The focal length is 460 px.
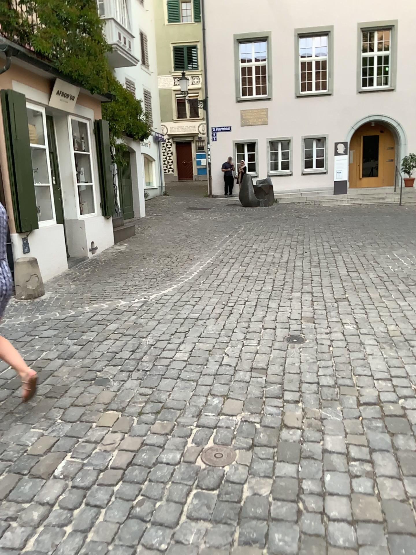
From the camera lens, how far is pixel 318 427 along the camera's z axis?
273 centimetres

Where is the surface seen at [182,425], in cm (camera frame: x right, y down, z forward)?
(-16, 90, 281)

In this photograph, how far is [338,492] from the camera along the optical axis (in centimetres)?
219

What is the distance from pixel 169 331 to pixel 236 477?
2134mm

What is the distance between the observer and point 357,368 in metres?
3.45

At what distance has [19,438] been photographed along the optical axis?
107 inches

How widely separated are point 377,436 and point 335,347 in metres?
1.28

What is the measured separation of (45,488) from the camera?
2.28 m

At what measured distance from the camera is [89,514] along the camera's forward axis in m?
2.10

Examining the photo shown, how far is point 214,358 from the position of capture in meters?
3.76

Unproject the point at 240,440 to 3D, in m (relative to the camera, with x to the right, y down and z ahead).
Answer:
(0.18, 0.94, 2.64)

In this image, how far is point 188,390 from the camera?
3.23 metres

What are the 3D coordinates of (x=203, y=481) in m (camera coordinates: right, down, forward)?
(-0.03, 1.02, 2.30)

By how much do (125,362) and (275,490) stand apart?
183 cm

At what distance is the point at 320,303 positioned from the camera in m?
4.96

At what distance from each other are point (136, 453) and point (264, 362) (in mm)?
1413

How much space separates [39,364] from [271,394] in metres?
1.88
